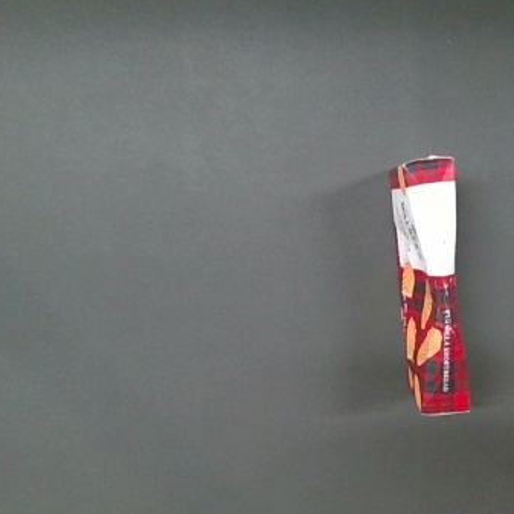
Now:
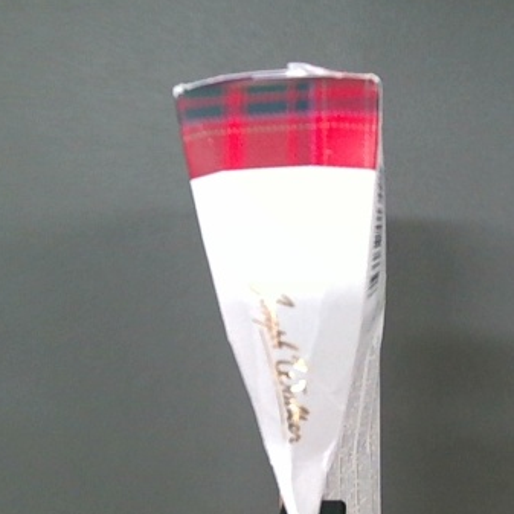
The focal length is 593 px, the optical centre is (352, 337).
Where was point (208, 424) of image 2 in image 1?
[342, 337]
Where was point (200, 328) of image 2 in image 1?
[334, 277]
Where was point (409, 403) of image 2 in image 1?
[464, 312]
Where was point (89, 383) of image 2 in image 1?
[267, 317]
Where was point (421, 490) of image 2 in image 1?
[476, 367]
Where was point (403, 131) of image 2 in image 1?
[449, 147]
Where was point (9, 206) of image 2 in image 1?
[216, 213]
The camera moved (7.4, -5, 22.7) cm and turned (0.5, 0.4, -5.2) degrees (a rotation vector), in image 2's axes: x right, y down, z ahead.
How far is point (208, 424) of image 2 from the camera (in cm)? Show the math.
Match in image 1: (342, 337)
Lens distortion: small
Corrected for the turn = (342, 337) rotated by (-0.5, -0.4, 5.2) degrees = (338, 341)
Parallax in x = 338 - 208 = 130 px
Pixels from centre = 338 - 352 = -14 px
Depth = (focal length · move right - pixels from centre · move ahead) / parallax = (593 · 7.4 - (-14) · 22.7) / 130 = (4388.2 - (-317.8)) / 130 = 4706 / 130 = 36.2 cm
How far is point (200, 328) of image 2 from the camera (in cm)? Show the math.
Match in image 1: (334, 277)
Lens distortion: small
Corrected for the turn = (334, 277) rotated by (-0.5, -0.4, 5.2) degrees = (335, 281)
Parallax in x = 335 - 200 = 135 px
Pixels from centre = 335 - 352 = -17 px
Depth = (focal length · move right - pixels from centre · move ahead) / parallax = (593 · 7.4 - (-17) · 22.7) / 135 = (4388.2 - (-385.9)) / 135 = 4774.1 / 135 = 35.4 cm
